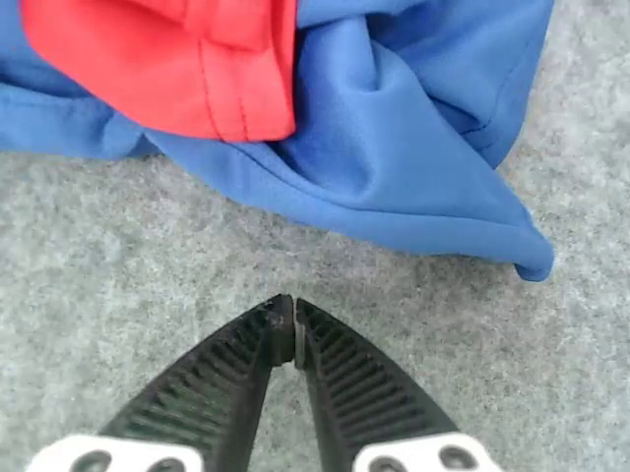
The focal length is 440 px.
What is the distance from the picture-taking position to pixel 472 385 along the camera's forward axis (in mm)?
148

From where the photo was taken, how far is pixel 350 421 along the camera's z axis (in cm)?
8.5

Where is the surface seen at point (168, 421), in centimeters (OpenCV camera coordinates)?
(-2.9, 3.4, 8.2)

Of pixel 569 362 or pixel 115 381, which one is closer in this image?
pixel 115 381

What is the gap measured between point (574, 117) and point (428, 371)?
0.347 ft

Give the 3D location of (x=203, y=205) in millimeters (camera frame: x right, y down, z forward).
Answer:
(-37, -10, 135)

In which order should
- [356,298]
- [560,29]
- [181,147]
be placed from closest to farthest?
[181,147], [356,298], [560,29]

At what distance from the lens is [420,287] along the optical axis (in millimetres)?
147

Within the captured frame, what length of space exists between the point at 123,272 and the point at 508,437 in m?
0.134

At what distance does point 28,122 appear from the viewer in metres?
0.111

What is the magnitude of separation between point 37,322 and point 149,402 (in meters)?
0.060

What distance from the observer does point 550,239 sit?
0.516 ft

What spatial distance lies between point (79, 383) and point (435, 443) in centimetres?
10.2

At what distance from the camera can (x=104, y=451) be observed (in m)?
0.070

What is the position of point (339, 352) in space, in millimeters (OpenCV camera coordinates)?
(4, 28, 107)

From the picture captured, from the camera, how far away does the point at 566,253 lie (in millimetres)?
158

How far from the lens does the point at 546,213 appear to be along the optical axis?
15.8 cm

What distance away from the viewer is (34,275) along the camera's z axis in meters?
0.125

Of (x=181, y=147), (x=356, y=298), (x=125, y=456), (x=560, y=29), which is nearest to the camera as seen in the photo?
(x=125, y=456)

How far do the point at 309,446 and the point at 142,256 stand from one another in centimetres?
7.7

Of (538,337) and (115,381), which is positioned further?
(538,337)

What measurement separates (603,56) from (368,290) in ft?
0.414

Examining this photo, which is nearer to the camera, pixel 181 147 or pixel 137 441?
pixel 137 441
